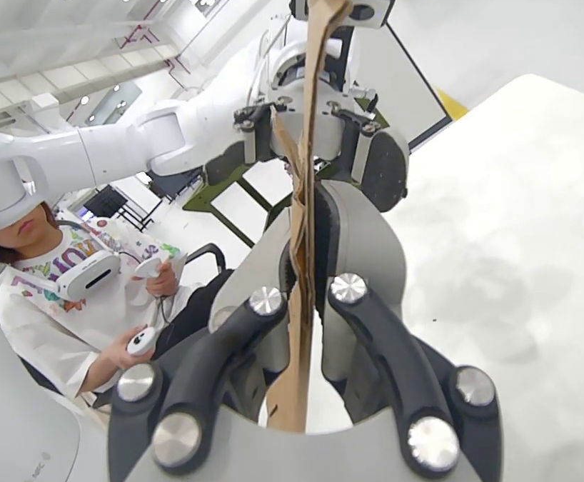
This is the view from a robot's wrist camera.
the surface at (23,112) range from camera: 485.8 centimetres
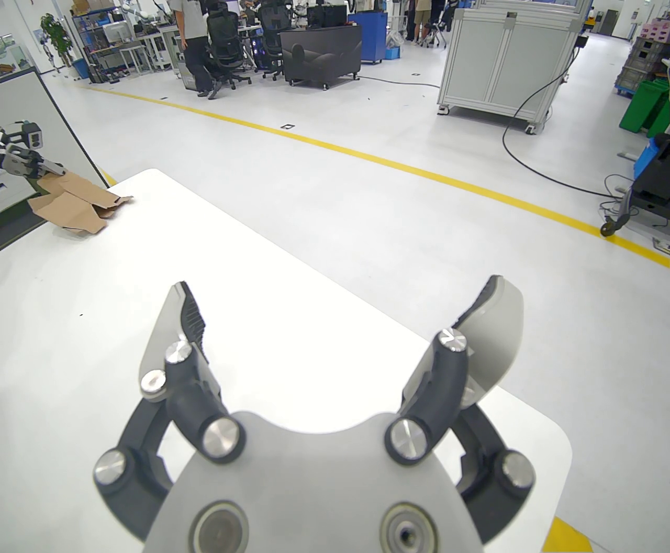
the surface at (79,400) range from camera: 29.6 centimetres
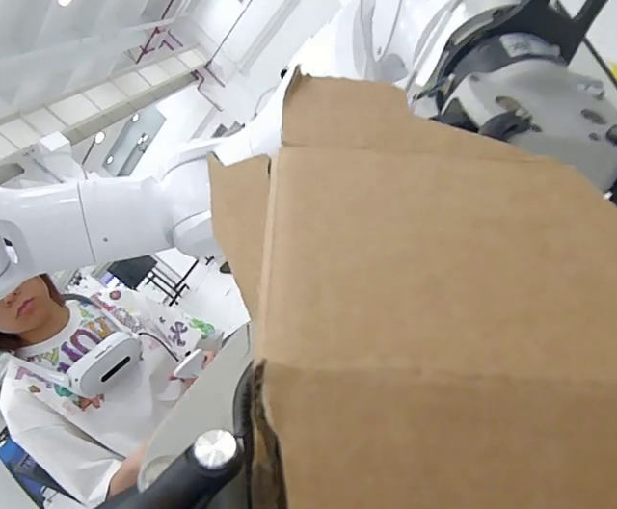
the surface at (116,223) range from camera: 48.0 centimetres
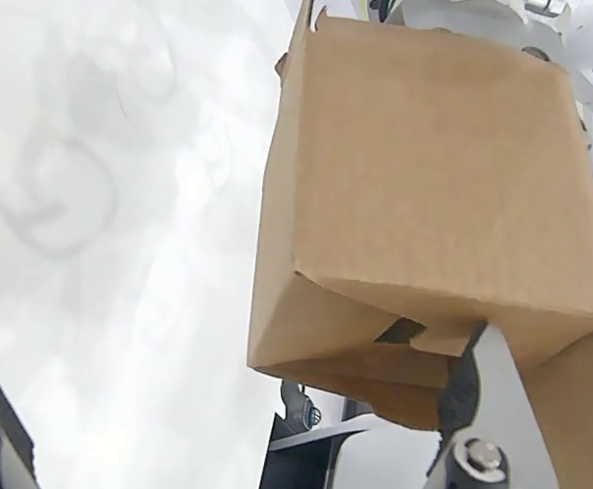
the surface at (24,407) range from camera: 21.9 centimetres
